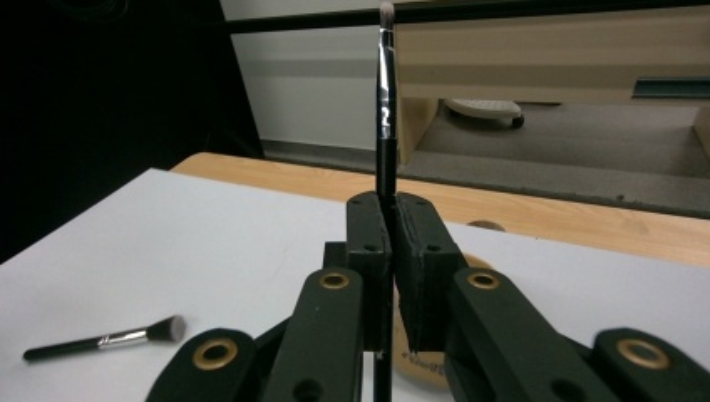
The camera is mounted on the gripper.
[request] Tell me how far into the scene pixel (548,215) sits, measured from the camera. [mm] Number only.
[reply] 419
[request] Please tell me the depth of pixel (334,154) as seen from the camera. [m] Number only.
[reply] 1.769
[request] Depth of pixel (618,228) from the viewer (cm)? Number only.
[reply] 38.6
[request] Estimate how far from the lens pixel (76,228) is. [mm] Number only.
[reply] 507
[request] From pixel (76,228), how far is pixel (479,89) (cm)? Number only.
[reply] 129.6
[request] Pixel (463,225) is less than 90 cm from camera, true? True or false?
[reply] true
